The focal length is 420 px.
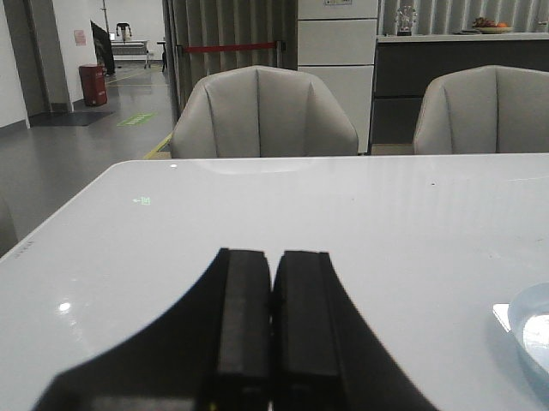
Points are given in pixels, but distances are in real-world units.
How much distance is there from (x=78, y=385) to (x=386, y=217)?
23.30 inches

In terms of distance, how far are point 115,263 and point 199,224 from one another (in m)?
0.134

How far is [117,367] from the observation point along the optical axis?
66 mm

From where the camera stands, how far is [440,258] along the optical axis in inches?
20.04

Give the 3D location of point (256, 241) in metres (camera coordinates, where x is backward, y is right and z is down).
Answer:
(-0.556, -0.024, 0.074)

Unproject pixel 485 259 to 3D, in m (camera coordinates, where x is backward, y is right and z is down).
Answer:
(-0.505, 0.251, 0.087)

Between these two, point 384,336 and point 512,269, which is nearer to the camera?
point 384,336

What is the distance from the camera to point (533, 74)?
1053mm

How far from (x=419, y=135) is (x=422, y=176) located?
0.254 meters

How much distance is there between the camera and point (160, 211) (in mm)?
664

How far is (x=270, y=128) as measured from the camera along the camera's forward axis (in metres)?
1.182

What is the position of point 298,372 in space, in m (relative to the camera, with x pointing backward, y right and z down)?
(-0.071, 0.004, 0.031)

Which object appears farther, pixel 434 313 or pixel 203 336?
pixel 434 313

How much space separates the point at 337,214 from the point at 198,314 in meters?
0.566

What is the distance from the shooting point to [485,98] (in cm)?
107.1

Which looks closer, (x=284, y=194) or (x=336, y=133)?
(x=284, y=194)

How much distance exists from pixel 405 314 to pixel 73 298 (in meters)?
0.341

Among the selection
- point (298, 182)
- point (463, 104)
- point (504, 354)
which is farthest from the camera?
point (463, 104)

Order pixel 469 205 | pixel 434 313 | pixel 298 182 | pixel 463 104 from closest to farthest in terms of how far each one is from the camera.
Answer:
pixel 434 313 < pixel 469 205 < pixel 298 182 < pixel 463 104

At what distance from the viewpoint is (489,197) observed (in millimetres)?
687

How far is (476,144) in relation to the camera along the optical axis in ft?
3.507

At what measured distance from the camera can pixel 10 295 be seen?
45.5cm

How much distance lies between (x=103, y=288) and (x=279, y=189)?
1.169ft
